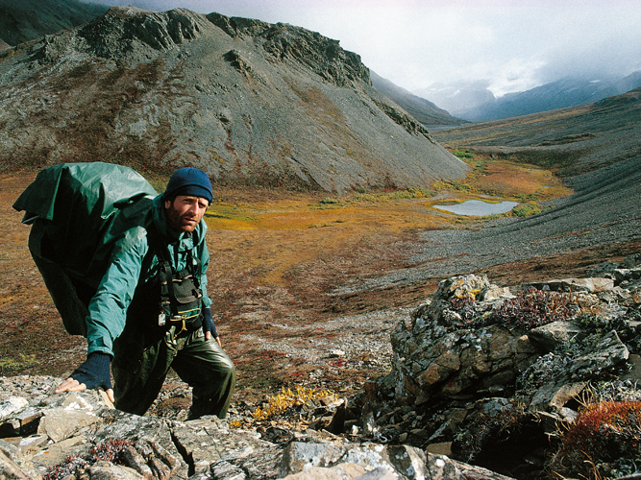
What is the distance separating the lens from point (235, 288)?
1377cm

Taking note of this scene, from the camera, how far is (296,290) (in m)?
14.2

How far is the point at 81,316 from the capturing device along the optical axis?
131 inches

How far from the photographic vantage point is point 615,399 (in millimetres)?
2449

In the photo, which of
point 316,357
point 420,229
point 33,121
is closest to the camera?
point 316,357

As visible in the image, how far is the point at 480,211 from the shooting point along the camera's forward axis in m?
38.2

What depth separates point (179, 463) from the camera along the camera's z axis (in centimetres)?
229

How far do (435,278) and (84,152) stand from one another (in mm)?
36376

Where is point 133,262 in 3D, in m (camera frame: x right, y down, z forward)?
(-1.50, 0.18, 2.86)

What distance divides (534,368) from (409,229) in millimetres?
24275

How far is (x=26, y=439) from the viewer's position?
81.0 inches

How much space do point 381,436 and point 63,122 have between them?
45.2m

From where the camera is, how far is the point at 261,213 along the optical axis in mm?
30855

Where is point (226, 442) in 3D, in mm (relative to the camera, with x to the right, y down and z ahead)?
(-727, 1559, 2778)

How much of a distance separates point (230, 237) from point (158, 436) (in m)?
19.8

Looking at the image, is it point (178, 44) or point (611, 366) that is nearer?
point (611, 366)

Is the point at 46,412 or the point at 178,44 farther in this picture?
the point at 178,44

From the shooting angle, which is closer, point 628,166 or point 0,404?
point 0,404

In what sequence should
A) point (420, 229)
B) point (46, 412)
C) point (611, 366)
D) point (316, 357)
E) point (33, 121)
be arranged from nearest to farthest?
point (46, 412) → point (611, 366) → point (316, 357) → point (420, 229) → point (33, 121)

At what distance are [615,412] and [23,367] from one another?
9576mm

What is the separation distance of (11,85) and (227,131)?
79.3ft

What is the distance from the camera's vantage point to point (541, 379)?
3.08 meters

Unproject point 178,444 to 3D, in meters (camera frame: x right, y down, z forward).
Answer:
(-1.00, 1.44, 2.53)
